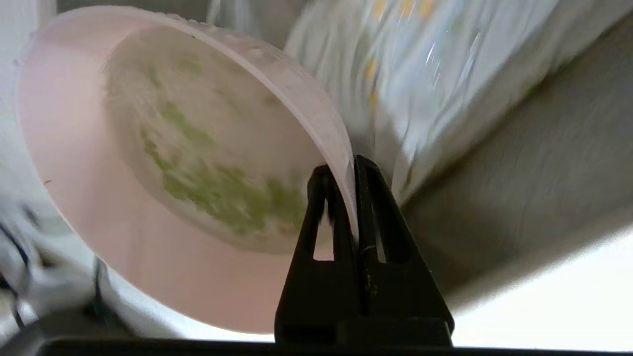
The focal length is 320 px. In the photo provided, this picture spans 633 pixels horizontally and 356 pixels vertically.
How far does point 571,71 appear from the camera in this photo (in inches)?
12.18

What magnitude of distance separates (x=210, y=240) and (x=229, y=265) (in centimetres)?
2.0

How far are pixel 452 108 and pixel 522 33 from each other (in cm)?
9.6

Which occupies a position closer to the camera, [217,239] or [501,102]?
[217,239]

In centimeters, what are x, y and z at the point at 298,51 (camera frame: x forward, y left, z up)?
(37.0, 2.3, 14.8)

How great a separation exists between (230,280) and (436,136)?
1.008 feet

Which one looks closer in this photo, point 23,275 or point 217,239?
point 217,239

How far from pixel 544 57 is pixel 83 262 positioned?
0.61 metres

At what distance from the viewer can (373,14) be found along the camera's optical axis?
0.34 metres

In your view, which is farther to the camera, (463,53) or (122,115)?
(463,53)

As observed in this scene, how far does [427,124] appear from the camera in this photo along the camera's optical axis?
1.268 ft

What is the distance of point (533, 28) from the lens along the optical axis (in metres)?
0.31

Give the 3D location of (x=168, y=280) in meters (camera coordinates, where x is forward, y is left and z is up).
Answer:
(0.174, 0.083, -0.056)

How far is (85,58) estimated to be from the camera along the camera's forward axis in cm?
13.3

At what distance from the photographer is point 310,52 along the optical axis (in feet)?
1.22

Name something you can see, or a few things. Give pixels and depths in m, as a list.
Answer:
- pale pink bowl (123, 247): 0.169 m

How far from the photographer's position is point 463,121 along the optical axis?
0.37m

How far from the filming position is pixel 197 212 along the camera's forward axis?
193 millimetres
